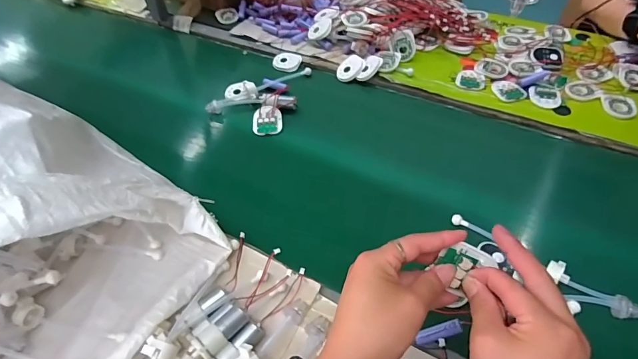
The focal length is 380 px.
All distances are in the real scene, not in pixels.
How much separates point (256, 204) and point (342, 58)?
0.366 metres

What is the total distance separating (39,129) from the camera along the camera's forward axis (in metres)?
0.424

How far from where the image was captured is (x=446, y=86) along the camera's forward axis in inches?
27.59

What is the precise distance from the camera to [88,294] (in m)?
0.493

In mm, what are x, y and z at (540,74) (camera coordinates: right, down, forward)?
(406, -191, 691)

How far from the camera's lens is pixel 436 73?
28.73 inches

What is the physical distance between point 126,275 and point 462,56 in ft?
2.304

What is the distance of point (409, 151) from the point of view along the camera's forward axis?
686 millimetres

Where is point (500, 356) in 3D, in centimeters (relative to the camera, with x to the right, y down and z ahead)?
(12.5, 12.2, 26.0)

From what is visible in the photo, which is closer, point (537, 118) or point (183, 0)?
point (537, 118)

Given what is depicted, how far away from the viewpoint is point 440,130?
0.681 meters

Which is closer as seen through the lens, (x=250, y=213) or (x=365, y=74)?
(x=250, y=213)

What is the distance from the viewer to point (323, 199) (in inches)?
26.16

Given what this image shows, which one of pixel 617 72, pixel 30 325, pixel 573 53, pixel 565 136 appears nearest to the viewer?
pixel 30 325

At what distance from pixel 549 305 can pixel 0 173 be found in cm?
48.6

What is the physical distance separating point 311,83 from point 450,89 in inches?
10.46

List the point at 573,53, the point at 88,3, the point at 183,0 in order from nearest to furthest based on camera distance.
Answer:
the point at 573,53 → the point at 183,0 → the point at 88,3

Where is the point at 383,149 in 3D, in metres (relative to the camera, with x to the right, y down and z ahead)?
(0.117, -0.055, 0.693)

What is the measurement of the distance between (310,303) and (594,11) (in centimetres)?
87.0

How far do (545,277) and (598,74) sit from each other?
59.1 centimetres

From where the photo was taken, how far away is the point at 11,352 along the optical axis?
1.432ft

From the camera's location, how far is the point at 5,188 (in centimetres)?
33.7

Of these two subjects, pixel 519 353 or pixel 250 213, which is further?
pixel 250 213
